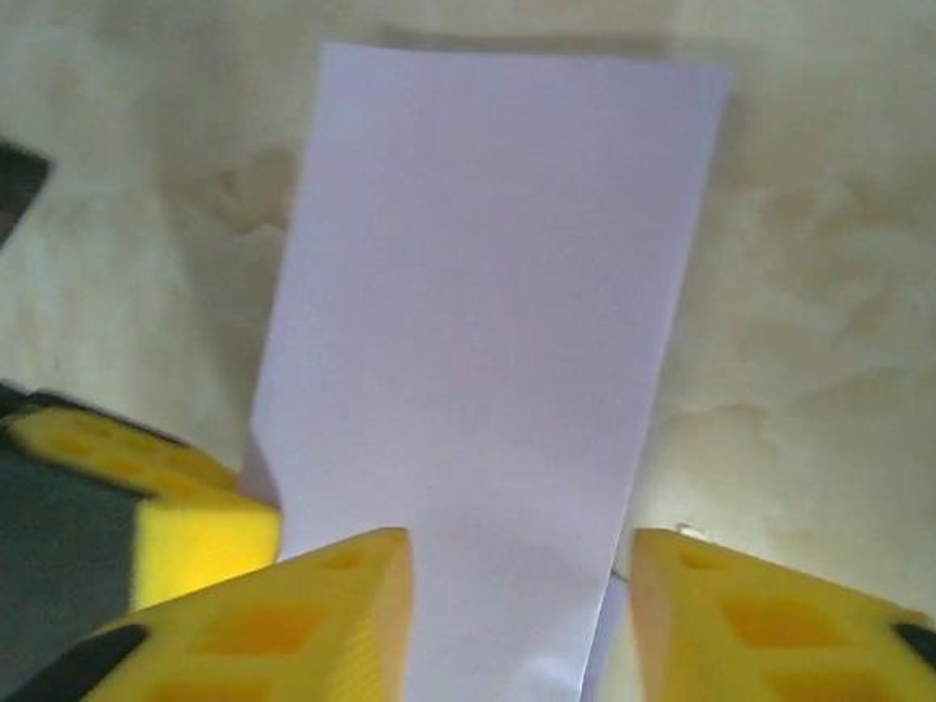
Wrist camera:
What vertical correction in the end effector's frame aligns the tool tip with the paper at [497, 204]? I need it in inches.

You'd move 1.3 inches up.

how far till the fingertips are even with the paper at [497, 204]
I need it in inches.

Something like 2.9 inches.

